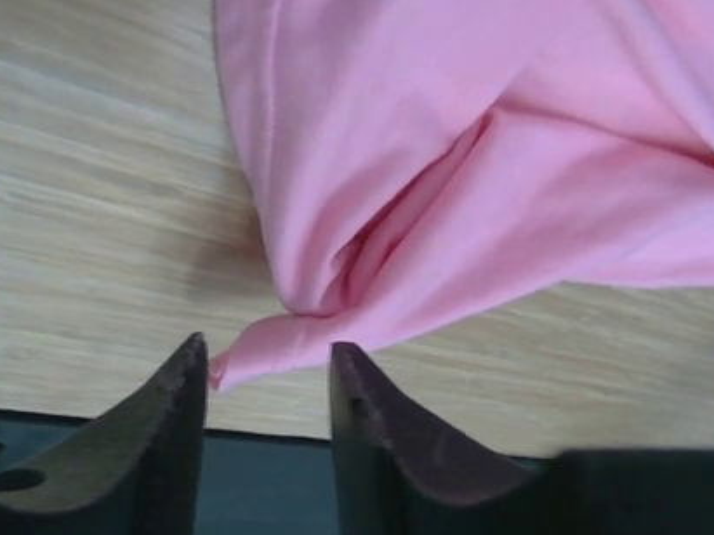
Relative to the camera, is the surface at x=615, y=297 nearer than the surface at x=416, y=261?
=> No.
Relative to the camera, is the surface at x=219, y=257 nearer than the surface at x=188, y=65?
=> No.
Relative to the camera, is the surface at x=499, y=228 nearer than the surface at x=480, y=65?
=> No.
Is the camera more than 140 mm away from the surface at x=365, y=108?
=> Yes.
